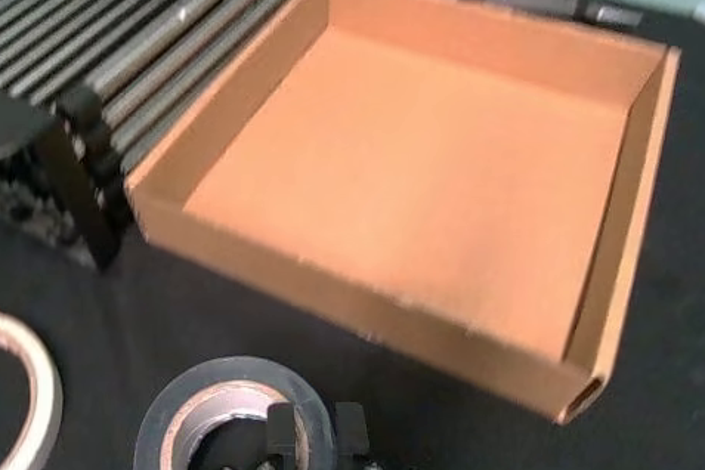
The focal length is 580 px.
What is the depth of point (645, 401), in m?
0.225
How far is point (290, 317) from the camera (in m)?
0.254
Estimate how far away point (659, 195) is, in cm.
28.7
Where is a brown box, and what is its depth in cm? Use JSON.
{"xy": [417, 164], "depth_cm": 30.5}
